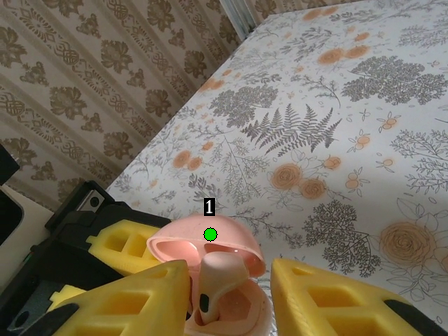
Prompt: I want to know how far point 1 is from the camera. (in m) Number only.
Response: 0.099

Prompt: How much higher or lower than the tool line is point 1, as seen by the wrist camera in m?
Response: up: 0.008

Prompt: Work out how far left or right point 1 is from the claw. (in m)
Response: left: 0.007

